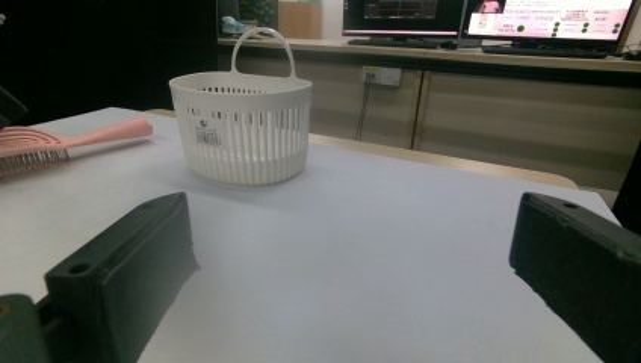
Input: Figure out whether the hairbrush at x=34, y=148 or the basket at x=241, y=111 is nearer the camera.
Output: The basket.
Input: Say the depth of the pink handle at x=135, y=127.
Output: 454 millimetres.
Input: I'm about to grab the basket at x=241, y=111. How wide is it?
Output: 143 millimetres.
